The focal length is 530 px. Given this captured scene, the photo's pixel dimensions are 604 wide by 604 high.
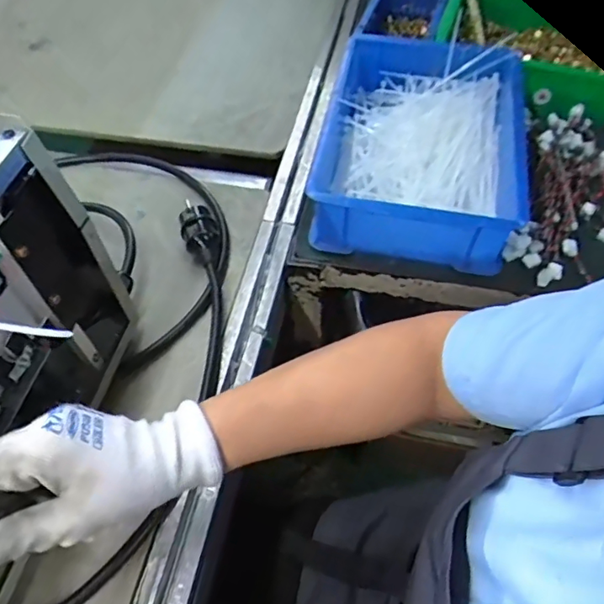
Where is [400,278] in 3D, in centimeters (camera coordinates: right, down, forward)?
(10.4, -2.4, 55.8)

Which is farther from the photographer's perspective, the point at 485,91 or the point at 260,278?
the point at 485,91

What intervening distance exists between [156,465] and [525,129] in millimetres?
627

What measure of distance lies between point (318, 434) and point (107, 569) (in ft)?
0.67

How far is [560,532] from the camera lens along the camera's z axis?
24.7 cm

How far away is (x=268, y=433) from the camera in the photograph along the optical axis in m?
0.35

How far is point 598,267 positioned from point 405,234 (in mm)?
214

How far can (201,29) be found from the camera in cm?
94.3

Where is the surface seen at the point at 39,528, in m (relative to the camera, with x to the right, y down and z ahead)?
(-0.141, 0.122, 0.284)

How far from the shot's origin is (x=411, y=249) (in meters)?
0.54

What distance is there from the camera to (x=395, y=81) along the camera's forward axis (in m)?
0.68

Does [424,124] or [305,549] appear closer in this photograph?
[305,549]

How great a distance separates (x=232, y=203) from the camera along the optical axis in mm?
629

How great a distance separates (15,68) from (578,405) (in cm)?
81.0

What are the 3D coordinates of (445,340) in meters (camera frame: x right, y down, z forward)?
(0.105, 0.028, 0.386)

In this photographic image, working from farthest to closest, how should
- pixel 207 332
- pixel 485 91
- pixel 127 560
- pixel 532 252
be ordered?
pixel 485 91, pixel 532 252, pixel 207 332, pixel 127 560

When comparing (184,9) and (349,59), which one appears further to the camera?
(184,9)

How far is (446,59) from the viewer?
67.6 cm

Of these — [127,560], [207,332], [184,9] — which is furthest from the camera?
[184,9]

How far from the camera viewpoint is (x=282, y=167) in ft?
2.23

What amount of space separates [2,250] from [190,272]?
226mm

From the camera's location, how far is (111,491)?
299 millimetres
